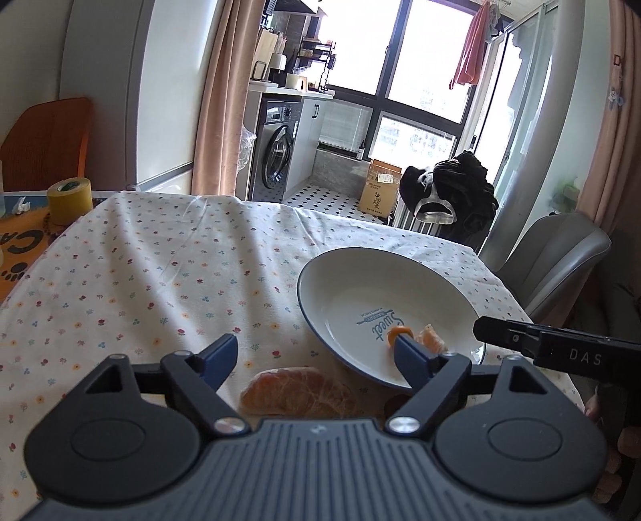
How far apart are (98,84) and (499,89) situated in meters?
2.338

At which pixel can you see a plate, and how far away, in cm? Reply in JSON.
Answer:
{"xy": [360, 284], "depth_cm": 34.9}

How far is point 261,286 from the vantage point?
31.5cm

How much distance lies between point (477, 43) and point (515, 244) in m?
1.469

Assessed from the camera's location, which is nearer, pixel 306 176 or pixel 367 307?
pixel 367 307

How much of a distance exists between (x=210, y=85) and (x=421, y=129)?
2.137 metres

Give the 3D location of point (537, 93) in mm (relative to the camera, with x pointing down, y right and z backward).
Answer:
(-863, 1095, -984)

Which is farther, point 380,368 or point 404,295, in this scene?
point 404,295

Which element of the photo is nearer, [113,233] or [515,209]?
[113,233]

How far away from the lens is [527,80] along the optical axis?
1.041m

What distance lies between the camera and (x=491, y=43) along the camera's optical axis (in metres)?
1.424

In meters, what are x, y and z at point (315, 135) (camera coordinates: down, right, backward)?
(-1.183, -0.012, -2.502)

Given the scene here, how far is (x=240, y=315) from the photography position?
284 millimetres

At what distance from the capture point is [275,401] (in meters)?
0.205

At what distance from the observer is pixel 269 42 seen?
4.241ft

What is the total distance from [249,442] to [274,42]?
1844 millimetres

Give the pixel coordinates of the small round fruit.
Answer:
[398, 332]

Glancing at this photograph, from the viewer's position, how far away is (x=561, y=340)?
121mm

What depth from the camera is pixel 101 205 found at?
372 mm
